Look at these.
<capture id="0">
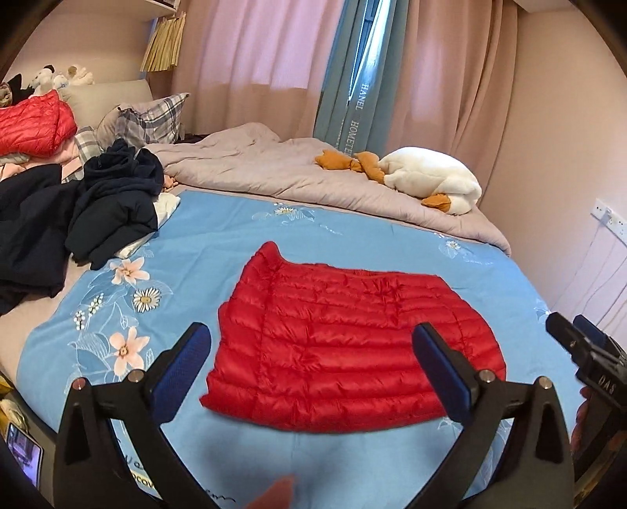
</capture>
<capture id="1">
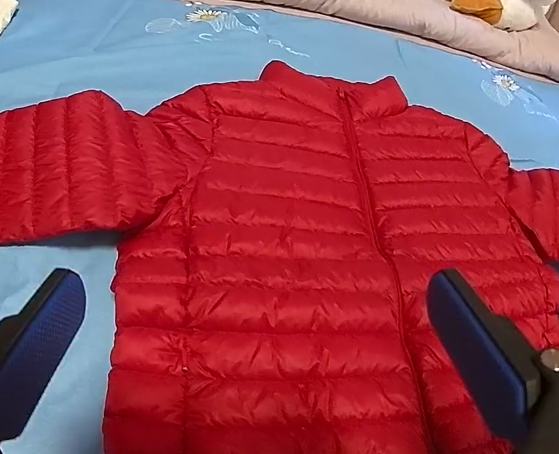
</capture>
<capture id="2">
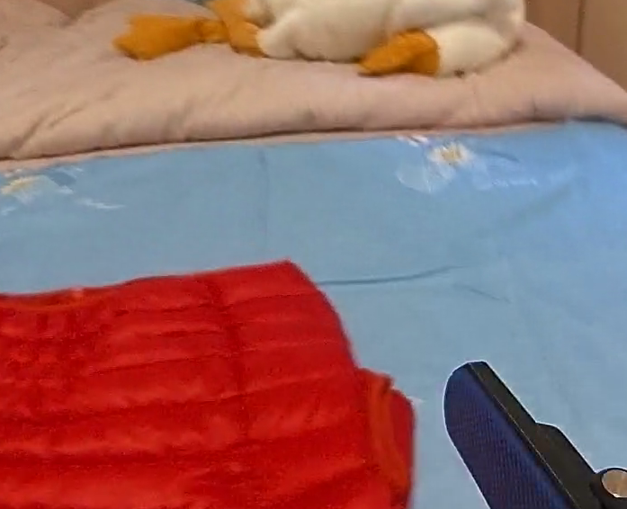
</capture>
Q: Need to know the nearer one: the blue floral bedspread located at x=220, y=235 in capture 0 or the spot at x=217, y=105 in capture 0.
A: blue floral bedspread located at x=220, y=235 in capture 0
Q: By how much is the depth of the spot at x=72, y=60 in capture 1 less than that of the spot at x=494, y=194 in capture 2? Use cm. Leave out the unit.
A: 18.0
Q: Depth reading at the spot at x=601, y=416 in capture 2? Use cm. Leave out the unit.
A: 36.4
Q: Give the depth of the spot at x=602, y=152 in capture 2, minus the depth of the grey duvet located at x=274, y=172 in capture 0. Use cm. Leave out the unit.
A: -10.6
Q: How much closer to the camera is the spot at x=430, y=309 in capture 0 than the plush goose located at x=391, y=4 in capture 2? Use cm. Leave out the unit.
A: 46.4
